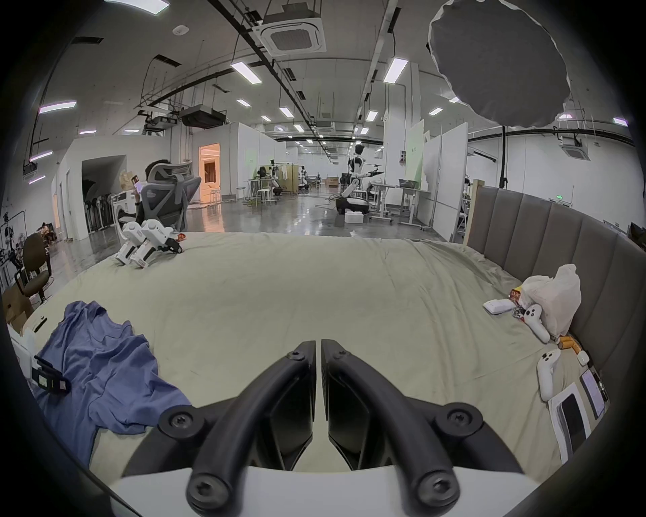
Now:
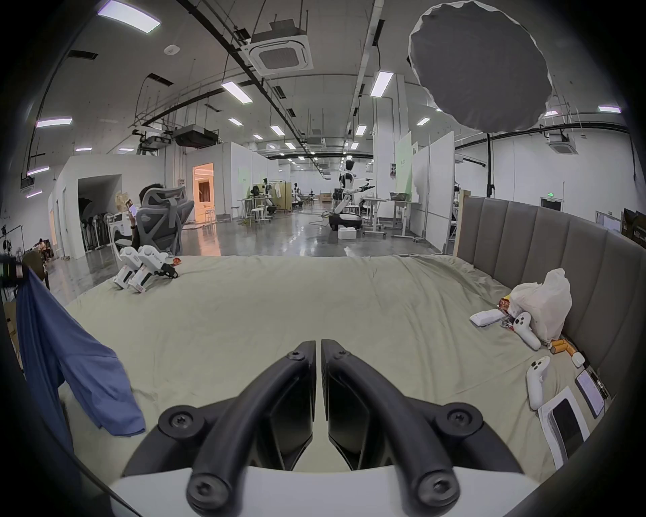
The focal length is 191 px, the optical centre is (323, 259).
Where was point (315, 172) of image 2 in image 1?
[323, 156]
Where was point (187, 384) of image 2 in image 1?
[189, 362]
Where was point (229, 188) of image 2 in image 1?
[235, 169]
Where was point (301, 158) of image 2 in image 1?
[309, 141]
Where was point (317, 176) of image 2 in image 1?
[324, 160]
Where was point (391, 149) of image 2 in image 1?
[402, 136]
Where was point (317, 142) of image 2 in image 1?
[326, 125]
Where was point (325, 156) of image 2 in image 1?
[333, 140]
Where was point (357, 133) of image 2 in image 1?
[368, 119]
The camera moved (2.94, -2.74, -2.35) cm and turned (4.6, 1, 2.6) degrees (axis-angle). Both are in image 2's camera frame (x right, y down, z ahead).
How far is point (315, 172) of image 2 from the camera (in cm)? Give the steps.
In image 1: (323, 156)
Lens distortion: too large to triangulate
Estimated depth ≈ 663.7 cm
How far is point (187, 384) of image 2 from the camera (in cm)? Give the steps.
In image 1: (189, 362)
Lens distortion: too large to triangulate
Estimated depth ≈ 24.7 cm
